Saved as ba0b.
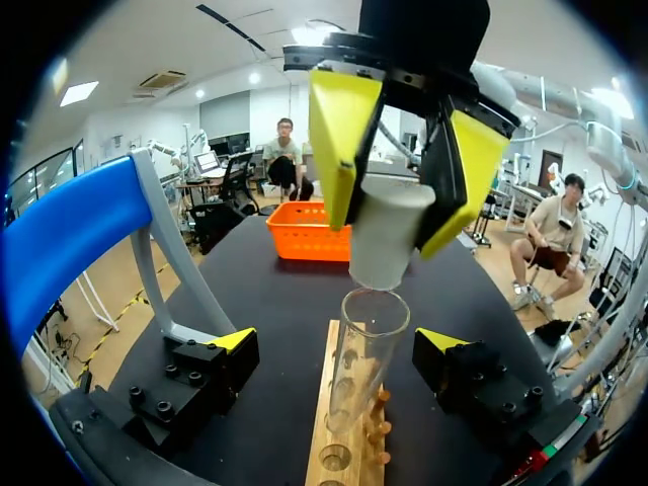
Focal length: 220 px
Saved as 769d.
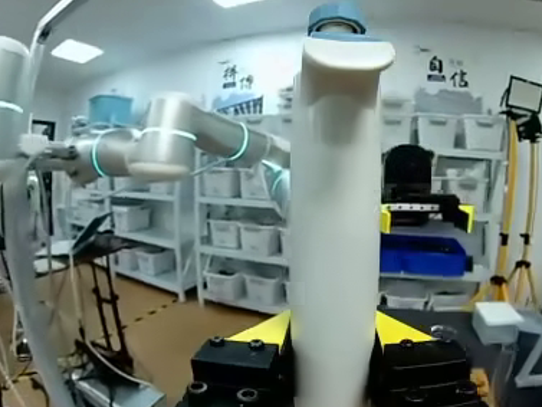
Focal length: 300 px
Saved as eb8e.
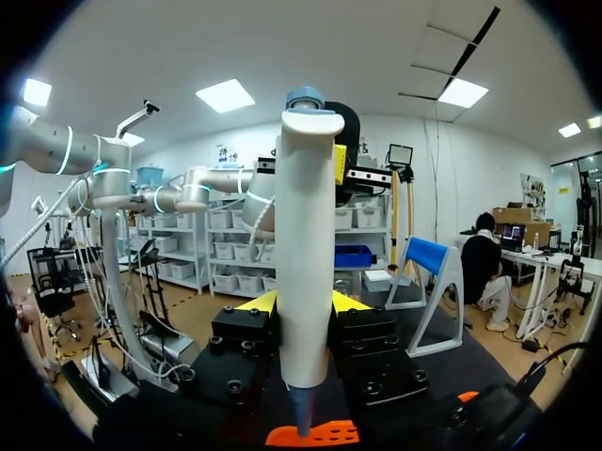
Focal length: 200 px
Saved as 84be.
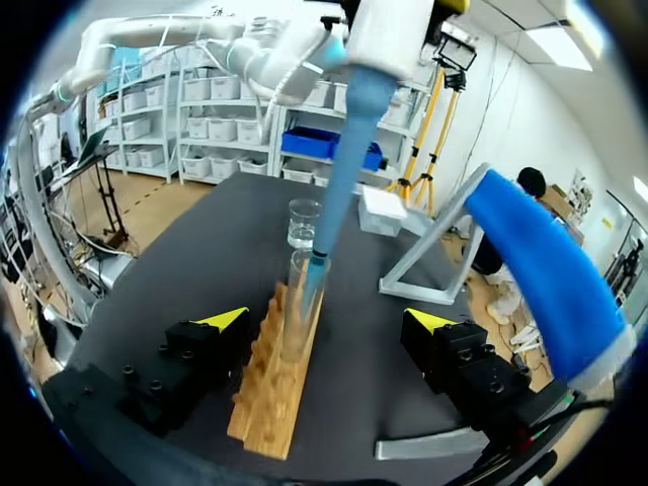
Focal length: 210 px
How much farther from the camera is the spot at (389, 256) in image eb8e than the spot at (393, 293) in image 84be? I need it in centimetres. 205.1 centimeters
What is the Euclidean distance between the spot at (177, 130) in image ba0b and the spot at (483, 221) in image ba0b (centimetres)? 691.7 centimeters
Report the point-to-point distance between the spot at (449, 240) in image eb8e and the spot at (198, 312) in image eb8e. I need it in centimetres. 355.1 centimeters
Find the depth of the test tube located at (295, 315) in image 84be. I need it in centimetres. 12.3 centimeters
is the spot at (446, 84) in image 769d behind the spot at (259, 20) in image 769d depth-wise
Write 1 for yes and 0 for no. 0
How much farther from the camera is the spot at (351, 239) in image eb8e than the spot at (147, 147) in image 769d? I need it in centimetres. 210.2 centimeters
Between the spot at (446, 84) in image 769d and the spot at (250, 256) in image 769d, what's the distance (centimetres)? 214.7 centimeters
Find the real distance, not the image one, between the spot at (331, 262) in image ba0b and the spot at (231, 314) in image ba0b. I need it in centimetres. 23.3 centimeters
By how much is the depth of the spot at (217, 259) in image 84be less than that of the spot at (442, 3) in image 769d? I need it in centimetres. 141.1 centimeters
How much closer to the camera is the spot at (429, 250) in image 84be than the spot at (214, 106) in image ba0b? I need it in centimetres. 366.2 centimeters
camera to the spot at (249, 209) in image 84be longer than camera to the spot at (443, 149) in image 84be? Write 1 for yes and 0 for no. 0
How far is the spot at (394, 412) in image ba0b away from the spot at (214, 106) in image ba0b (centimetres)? 668.3 centimeters
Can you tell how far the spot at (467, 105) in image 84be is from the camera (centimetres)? 163.7 centimeters
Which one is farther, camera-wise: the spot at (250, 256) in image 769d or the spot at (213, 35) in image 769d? the spot at (213, 35) in image 769d
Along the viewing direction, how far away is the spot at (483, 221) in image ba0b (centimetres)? 268.9 centimeters
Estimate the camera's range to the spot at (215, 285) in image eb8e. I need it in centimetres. 245.3 centimeters
